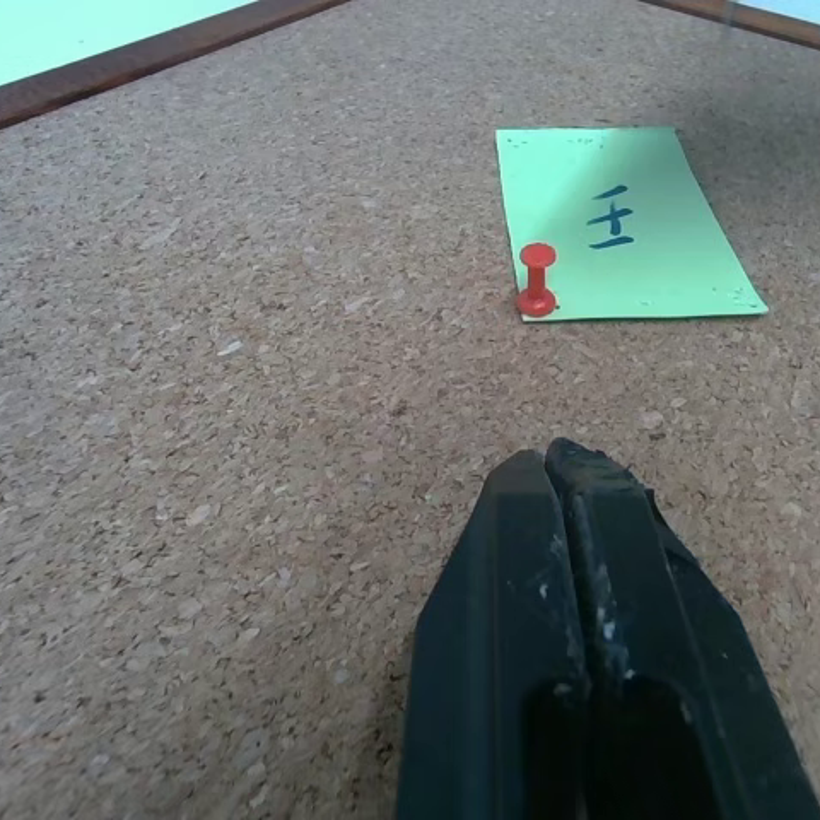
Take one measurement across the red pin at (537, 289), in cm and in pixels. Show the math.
True size ~ 1.5 cm
Edges: (537, 243), (537, 316)
Size in the image = 316 - 243 = 73 px
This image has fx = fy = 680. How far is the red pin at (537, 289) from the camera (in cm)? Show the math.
Depth = focal length * true size / size in the image = 680 * 1.5 / 73 = 14.0 cm
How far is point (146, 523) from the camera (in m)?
0.102
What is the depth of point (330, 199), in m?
0.162
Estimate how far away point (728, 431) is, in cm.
12.0
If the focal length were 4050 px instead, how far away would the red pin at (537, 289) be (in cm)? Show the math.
Depth = focal length * true size / size in the image = 4050 * 1.5 / 73 = 83.2 cm
